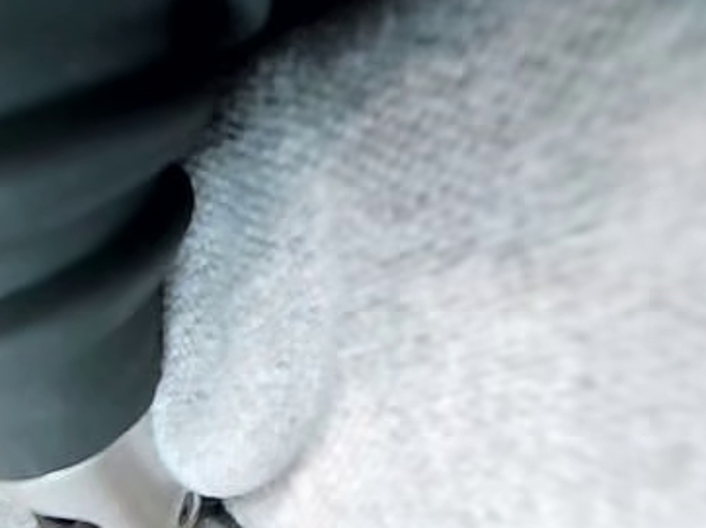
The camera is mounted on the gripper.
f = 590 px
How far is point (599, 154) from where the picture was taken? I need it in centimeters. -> Its depth is about 6.0 cm.
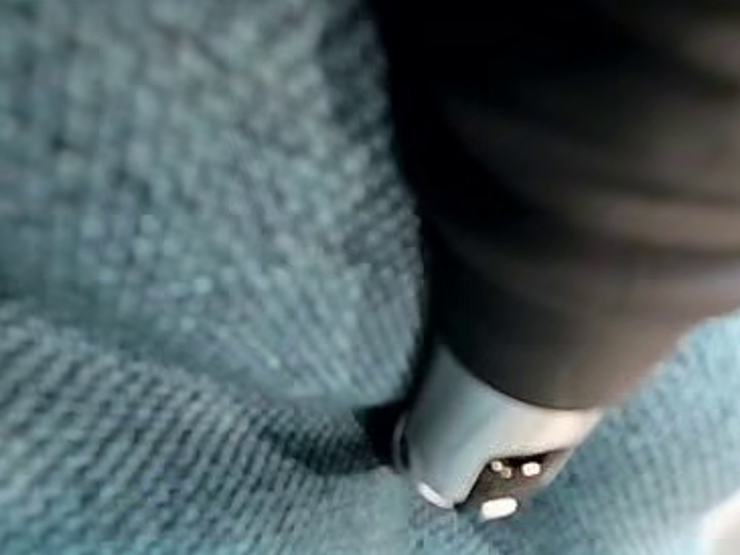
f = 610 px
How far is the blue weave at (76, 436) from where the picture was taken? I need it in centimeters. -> Its depth is about 6.4 cm.
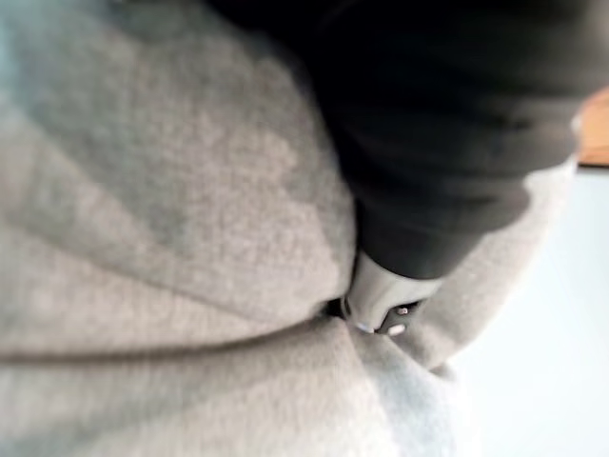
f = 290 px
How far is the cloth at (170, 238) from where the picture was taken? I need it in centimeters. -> Its depth is about 5.9 cm.
